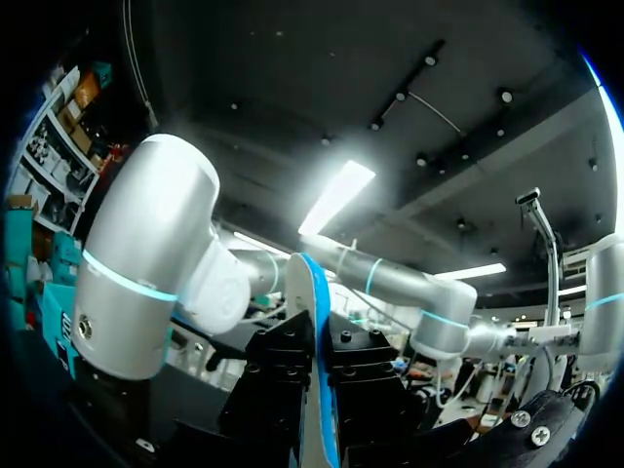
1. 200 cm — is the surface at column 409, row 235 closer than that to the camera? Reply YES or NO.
NO
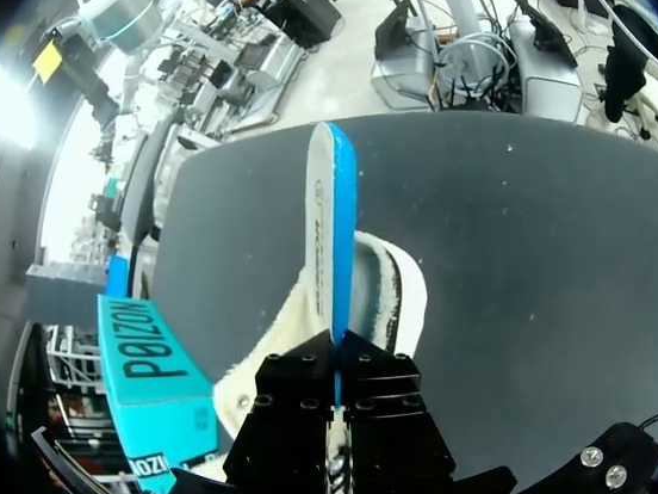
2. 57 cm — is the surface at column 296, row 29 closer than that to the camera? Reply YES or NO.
NO
